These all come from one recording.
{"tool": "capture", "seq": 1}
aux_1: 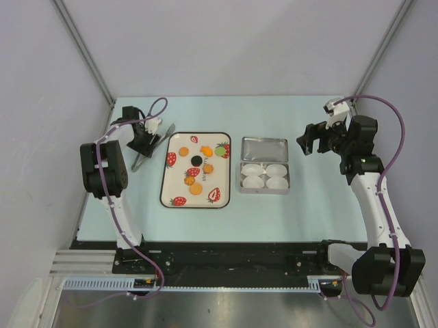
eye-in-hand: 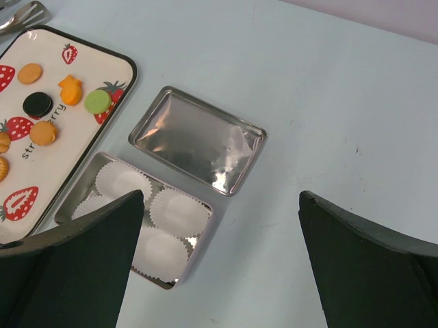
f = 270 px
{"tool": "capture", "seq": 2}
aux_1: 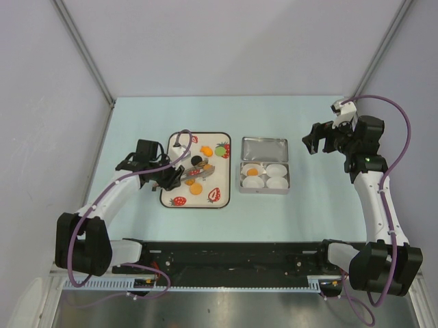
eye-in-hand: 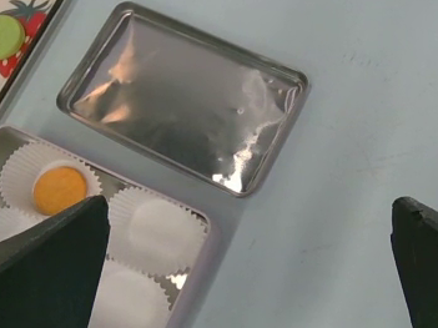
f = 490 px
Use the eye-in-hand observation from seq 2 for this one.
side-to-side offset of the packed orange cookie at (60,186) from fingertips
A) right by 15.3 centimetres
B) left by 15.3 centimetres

B

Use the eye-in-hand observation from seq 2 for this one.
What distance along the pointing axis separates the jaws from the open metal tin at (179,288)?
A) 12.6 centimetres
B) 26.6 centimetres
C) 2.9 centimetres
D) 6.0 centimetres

D

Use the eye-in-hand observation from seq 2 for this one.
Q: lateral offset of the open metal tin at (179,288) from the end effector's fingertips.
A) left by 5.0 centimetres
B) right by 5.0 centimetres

A

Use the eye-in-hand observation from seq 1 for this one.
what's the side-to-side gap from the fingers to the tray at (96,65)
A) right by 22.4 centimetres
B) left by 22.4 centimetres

B

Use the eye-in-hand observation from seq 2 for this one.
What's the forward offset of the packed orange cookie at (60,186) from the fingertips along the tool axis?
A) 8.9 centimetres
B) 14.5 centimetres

B

